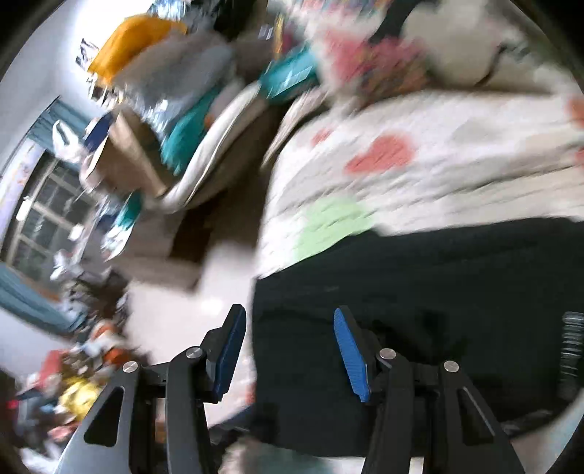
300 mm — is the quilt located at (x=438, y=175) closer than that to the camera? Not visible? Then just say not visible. yes
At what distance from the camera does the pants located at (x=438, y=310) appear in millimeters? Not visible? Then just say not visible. about 128 mm
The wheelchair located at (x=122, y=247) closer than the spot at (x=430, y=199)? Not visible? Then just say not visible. not visible
